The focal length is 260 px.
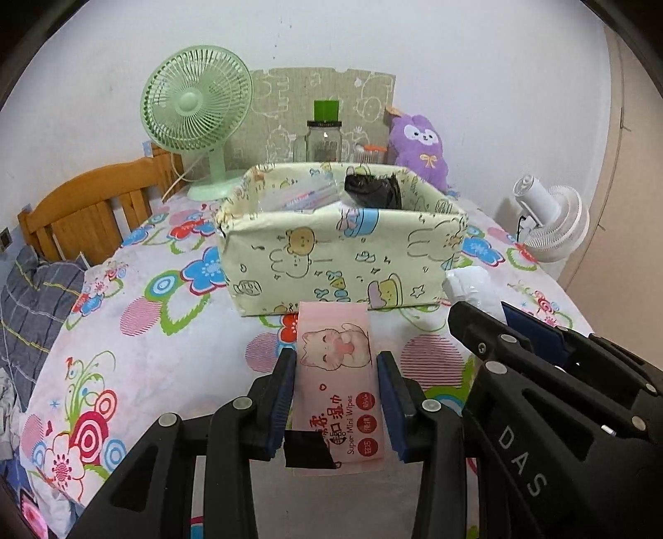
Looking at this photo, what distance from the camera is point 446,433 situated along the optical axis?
0.061 meters

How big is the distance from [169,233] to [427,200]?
0.381 meters

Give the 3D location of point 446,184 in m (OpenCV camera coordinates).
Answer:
(0.266, -0.252, 0.529)

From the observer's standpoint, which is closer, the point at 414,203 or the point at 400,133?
the point at 414,203

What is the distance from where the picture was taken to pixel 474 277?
0.412 feet

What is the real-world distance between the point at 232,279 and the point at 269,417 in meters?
0.138

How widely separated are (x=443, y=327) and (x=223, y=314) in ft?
0.671

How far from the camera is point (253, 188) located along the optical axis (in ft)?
0.825

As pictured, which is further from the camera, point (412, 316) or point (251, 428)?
point (412, 316)

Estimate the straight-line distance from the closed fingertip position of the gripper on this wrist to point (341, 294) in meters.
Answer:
0.087

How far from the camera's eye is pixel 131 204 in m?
0.545

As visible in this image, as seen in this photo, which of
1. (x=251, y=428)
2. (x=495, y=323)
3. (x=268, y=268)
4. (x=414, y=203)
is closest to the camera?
(x=251, y=428)

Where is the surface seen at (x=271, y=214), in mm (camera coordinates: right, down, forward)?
(-41, -49, 157)

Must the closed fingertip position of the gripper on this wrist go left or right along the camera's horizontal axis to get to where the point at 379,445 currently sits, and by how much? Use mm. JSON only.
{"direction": "right", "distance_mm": 19}

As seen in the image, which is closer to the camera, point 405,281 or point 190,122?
point 405,281

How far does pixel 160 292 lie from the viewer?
24.2cm

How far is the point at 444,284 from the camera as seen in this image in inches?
5.27

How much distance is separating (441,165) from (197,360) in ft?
1.960

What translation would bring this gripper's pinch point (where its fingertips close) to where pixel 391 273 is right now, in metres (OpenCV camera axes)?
(0.046, -0.048, 0.072)

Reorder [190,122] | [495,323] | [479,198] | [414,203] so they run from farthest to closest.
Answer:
[479,198], [190,122], [414,203], [495,323]

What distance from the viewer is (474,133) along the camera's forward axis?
0.563 metres

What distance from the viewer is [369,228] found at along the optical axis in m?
0.172

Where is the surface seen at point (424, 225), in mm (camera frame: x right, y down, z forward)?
(66, -47, 174)

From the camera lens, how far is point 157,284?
0.825 ft

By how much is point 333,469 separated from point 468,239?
1.229 feet

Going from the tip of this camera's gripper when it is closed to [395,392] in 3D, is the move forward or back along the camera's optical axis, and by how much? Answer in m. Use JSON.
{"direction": "back", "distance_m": 0.045}

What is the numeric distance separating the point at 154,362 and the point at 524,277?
446 mm
